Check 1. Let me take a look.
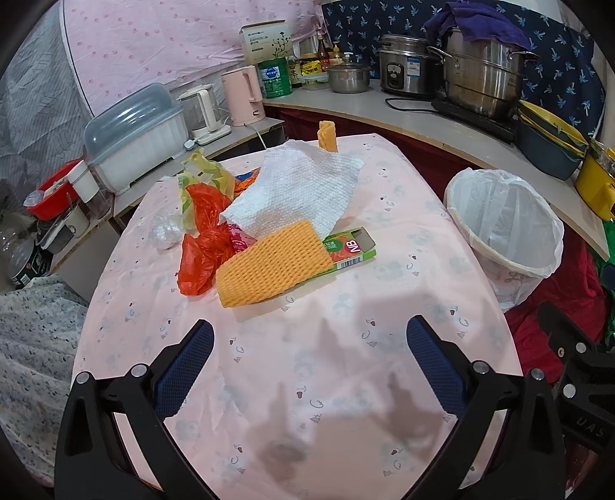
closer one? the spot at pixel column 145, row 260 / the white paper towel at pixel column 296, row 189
The white paper towel at pixel column 296, row 189
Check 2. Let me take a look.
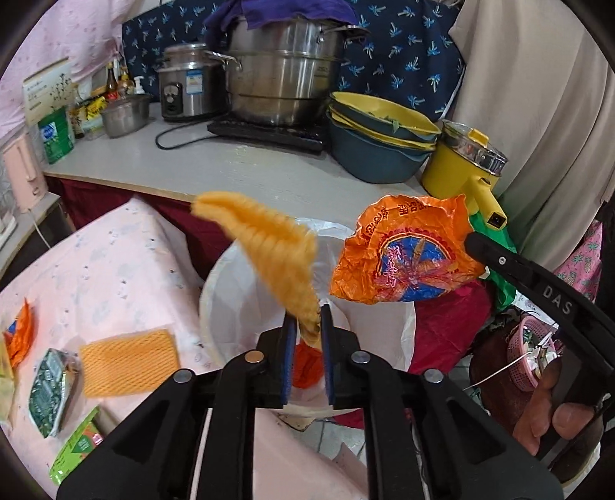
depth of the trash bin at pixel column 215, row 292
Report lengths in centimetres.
25.6 centimeters
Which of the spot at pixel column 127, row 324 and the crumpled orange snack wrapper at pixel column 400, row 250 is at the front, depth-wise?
The crumpled orange snack wrapper at pixel column 400, row 250
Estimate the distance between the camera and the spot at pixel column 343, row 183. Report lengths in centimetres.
42.6 centimeters
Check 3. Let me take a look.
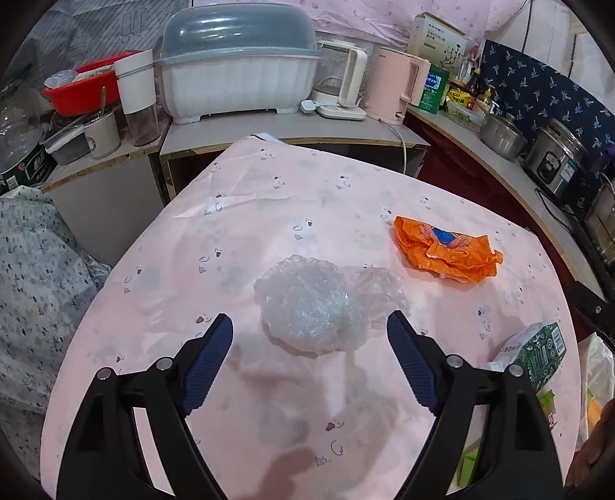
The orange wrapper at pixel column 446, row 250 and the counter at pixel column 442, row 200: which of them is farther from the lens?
The counter
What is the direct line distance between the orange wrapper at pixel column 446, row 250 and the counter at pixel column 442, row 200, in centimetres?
15.6 centimeters
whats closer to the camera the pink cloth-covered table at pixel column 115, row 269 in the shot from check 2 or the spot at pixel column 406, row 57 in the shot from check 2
The pink cloth-covered table at pixel column 115, row 269 in the shot from check 2
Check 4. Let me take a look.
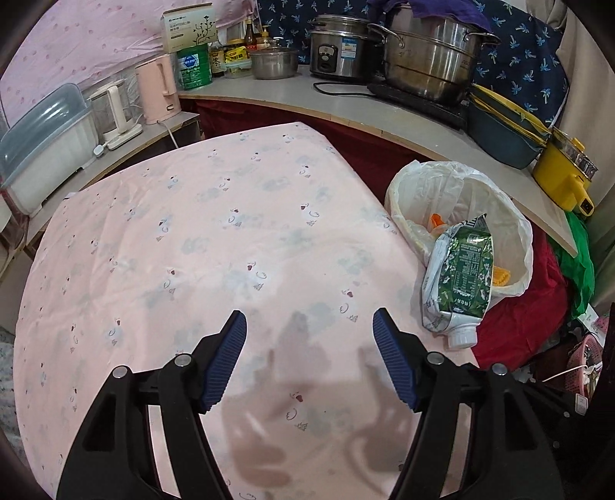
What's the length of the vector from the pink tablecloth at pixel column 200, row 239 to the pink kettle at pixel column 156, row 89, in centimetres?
69.8 centimeters
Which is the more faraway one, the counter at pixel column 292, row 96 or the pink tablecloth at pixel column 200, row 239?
The counter
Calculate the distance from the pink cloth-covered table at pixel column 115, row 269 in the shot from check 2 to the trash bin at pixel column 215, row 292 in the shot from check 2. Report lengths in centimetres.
17.1 centimeters
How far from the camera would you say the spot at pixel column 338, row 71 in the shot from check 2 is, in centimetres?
43.7 centimeters
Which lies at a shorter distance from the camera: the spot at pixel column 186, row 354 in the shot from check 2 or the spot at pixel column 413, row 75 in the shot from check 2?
The spot at pixel column 186, row 354 in the shot from check 2
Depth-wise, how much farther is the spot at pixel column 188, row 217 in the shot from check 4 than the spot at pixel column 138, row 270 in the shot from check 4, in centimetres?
5.4 centimeters
